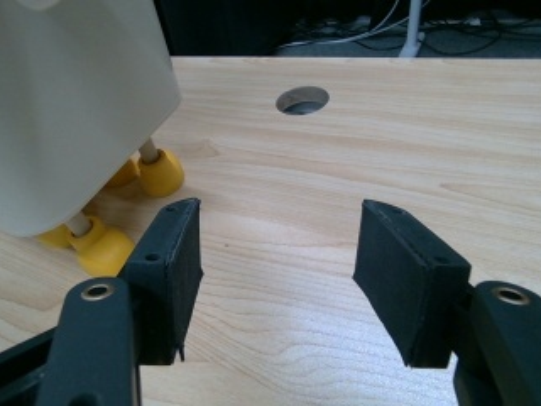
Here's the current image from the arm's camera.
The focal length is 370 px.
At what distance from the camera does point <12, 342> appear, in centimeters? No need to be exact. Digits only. 22
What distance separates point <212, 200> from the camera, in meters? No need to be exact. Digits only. 0.27
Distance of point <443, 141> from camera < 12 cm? Nope.
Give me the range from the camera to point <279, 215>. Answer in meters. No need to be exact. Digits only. 0.25
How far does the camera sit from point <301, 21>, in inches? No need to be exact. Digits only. 80
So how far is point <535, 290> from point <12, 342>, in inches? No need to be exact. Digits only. 12
